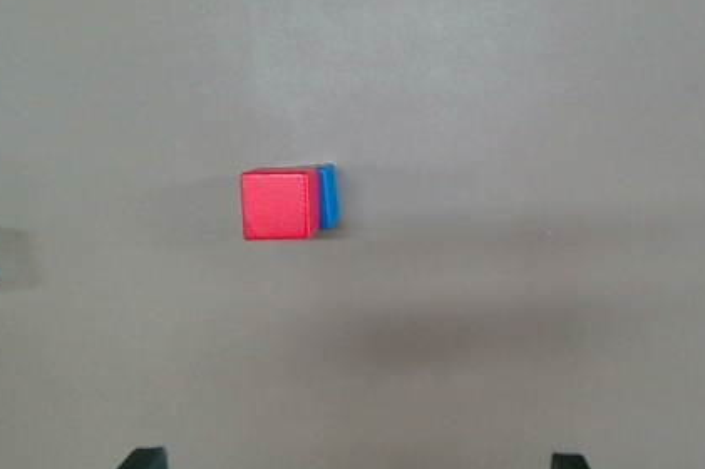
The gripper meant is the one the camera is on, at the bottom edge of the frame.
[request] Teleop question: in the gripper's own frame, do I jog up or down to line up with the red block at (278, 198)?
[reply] The gripper should go up.
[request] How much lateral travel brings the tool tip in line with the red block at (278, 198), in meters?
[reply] 0.079 meters to the left, approximately.
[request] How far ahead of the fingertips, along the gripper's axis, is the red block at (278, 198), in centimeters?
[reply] Approx. 31.1 centimeters.
